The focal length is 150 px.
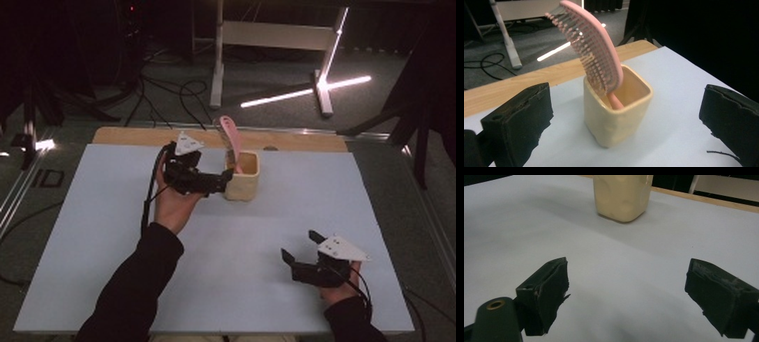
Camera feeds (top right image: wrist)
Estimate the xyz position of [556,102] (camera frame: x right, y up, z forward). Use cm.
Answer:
(-11.6, -3.8, 31.6)

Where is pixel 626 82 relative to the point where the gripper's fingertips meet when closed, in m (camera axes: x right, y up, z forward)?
(0.017, 0.010, 0.147)

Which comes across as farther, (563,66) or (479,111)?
(563,66)

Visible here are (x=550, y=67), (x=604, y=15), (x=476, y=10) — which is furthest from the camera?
(x=604, y=15)

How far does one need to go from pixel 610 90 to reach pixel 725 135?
0.134 metres

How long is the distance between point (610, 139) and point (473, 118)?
25.1 cm

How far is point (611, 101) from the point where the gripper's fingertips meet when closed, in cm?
10.9

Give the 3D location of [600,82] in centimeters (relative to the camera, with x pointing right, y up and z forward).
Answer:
(-1.3, 0.2, 18.3)

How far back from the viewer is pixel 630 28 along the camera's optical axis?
4.904 ft

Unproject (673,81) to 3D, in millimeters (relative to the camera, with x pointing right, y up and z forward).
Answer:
(168, 5, 407)

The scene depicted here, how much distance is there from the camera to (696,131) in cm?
30.5

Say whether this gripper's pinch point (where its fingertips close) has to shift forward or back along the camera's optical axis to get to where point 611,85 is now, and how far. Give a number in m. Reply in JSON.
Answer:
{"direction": "forward", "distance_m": 0.072}

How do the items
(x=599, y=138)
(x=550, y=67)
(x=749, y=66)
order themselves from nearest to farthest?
1. (x=599, y=138)
2. (x=550, y=67)
3. (x=749, y=66)

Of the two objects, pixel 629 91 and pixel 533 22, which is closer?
pixel 629 91

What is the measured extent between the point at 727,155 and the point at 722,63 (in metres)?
0.672

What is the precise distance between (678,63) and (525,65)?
1.255 metres

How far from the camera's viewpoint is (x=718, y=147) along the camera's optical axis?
28.7cm

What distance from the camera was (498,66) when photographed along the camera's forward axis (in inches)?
48.98

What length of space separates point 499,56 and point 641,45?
1.359 metres

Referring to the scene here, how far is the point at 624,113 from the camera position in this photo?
7.44 inches

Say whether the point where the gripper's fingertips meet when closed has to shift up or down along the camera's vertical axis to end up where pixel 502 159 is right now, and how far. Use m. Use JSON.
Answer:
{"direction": "down", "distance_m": 0.022}

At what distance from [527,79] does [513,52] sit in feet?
3.869

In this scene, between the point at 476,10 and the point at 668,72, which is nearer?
the point at 668,72

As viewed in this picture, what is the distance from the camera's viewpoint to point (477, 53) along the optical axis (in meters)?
1.331

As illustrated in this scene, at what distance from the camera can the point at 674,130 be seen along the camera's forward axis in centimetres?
30.2

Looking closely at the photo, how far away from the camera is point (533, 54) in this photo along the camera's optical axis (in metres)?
1.411

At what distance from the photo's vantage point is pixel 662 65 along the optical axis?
1.485 feet
